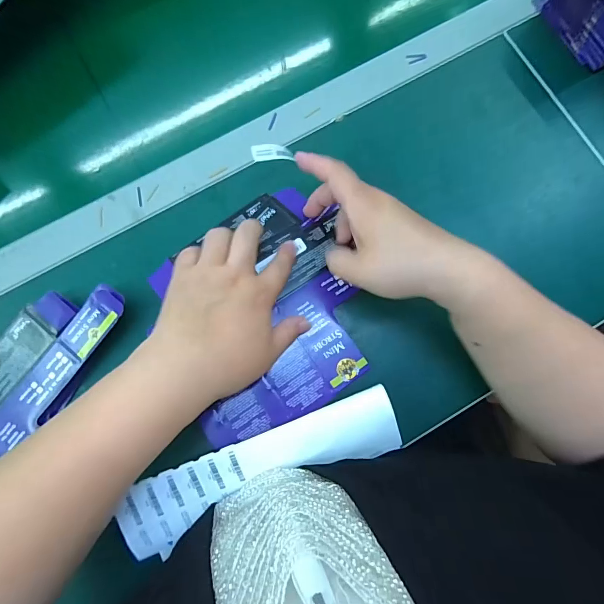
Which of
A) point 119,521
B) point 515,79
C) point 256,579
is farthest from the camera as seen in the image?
point 515,79

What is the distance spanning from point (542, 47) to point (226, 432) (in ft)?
1.661

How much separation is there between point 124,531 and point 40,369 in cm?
14.9

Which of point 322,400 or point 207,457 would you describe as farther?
point 322,400

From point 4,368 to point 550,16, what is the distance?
631mm

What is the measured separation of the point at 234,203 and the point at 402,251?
0.580 ft

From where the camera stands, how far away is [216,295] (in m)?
0.267

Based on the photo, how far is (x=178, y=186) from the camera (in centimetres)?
36.8

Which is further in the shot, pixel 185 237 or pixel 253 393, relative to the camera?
pixel 185 237

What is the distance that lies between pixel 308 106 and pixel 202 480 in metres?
0.356

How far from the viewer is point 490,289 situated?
26.5cm

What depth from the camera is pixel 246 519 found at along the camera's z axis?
0.228 meters

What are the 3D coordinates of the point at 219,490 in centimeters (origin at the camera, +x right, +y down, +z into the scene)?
(-6.1, 13.9, 28.2)

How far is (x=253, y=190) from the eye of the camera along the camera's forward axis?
0.365 m

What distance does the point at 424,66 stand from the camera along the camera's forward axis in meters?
0.396

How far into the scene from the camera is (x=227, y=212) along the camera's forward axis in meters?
0.363

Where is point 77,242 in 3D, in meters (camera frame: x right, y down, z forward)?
(-0.212, -0.056, 0.360)

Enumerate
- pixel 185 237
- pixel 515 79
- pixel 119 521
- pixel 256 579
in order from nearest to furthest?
pixel 256 579, pixel 119 521, pixel 185 237, pixel 515 79

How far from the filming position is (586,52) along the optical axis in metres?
0.387

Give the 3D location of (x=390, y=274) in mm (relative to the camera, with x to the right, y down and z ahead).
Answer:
(63, -19, 268)

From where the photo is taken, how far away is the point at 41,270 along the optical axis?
0.358 m

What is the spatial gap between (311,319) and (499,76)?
1.066 feet
